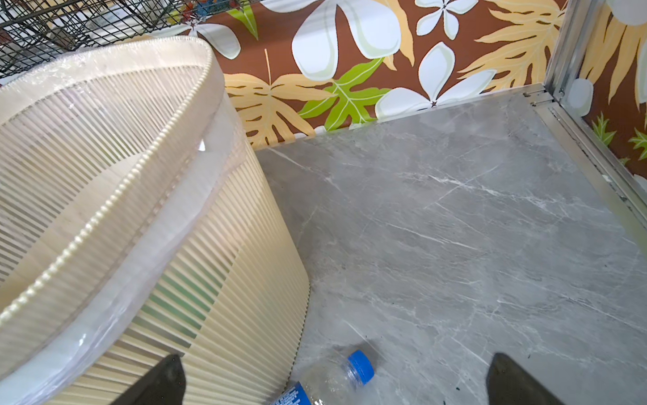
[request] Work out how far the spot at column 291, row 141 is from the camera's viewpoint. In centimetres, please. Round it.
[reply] 63cm.
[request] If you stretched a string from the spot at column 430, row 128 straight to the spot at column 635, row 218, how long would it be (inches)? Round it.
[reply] 12in.
